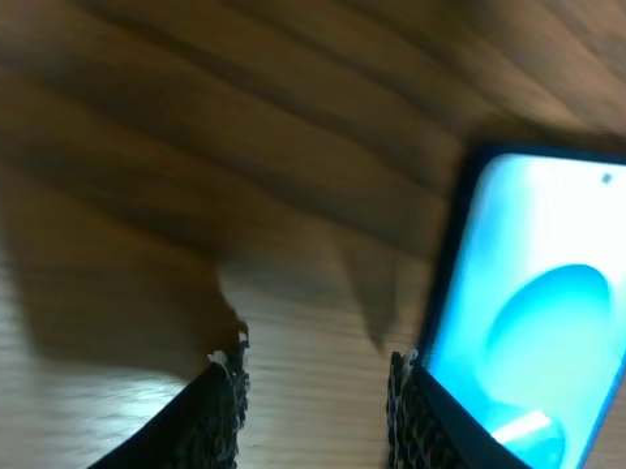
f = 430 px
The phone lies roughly 0.074 m from the fingertips.
